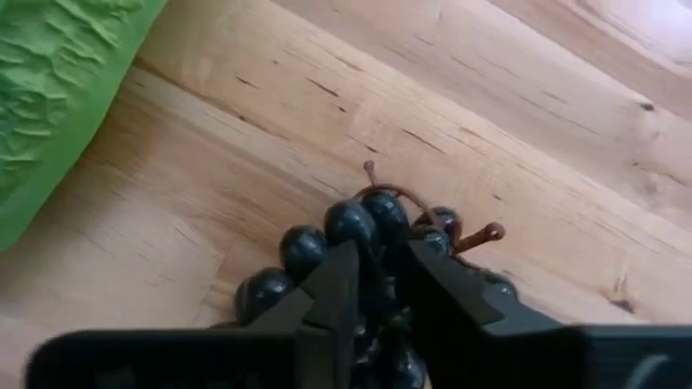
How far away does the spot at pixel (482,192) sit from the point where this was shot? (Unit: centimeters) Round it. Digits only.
15
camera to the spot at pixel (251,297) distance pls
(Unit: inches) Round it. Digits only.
4
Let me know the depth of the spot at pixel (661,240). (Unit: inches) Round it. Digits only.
6
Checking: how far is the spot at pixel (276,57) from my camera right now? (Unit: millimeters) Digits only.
134
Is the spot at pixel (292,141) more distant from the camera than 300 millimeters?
no
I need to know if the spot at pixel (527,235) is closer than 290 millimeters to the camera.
yes
